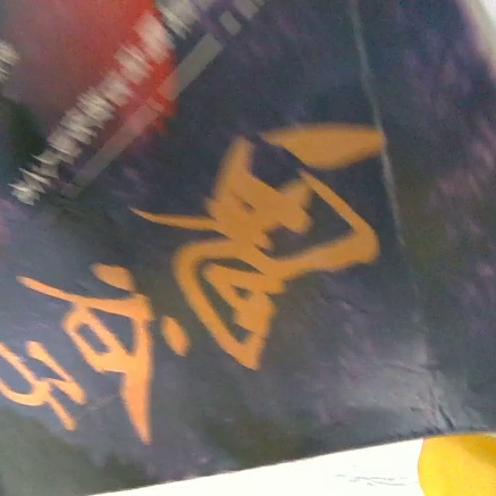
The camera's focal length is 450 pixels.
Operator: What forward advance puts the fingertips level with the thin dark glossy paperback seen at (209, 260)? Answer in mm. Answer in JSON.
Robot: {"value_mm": 7}
